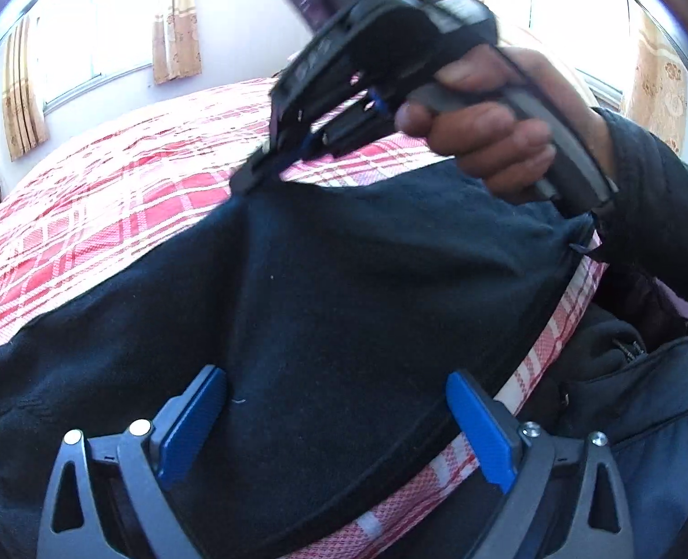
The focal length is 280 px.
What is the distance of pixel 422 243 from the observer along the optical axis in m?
0.160

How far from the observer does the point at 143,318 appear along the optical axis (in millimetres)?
102

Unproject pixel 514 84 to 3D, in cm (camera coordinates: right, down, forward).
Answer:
(7.8, -8.9, 8.5)

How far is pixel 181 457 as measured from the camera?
0.059 metres

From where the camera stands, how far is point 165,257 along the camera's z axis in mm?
121

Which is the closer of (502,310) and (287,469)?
(287,469)

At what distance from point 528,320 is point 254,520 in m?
0.170

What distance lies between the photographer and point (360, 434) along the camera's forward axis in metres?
0.090

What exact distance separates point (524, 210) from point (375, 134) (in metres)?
0.154

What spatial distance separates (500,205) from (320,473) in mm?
233

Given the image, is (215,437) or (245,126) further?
(245,126)

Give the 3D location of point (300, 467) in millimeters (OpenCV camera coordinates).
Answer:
(-15, 65, 79)

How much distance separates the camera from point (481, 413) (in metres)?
0.076

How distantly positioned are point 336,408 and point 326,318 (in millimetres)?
41

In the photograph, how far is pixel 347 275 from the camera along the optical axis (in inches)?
5.36

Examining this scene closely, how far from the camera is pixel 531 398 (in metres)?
0.119

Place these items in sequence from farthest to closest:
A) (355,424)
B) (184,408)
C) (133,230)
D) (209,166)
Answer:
1. (209,166)
2. (133,230)
3. (355,424)
4. (184,408)

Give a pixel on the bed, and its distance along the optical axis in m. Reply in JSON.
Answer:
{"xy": [117, 171], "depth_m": 0.251}
